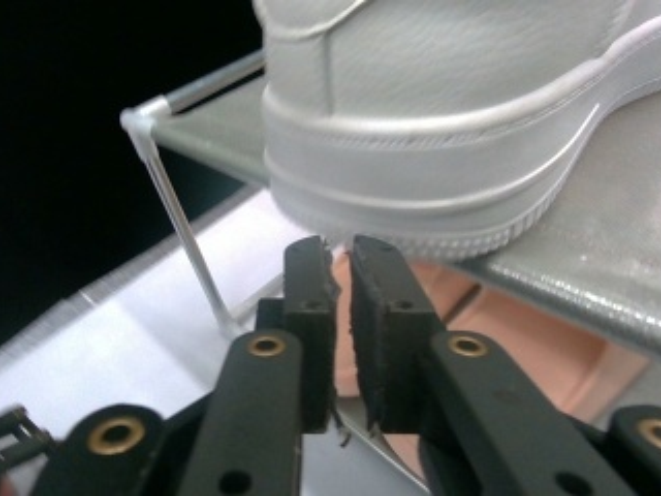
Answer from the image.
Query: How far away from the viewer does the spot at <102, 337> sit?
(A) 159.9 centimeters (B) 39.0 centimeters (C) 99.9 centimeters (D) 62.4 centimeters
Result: (B) 39.0 centimeters
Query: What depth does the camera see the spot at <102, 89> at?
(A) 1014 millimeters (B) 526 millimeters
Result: (A) 1014 millimeters
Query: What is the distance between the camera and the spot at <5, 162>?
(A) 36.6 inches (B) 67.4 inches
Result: (A) 36.6 inches
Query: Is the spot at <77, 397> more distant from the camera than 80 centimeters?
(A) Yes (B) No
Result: (B) No
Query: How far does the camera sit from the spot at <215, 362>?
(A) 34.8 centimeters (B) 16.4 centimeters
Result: (A) 34.8 centimeters
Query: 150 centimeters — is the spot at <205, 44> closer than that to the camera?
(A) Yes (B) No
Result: (A) Yes
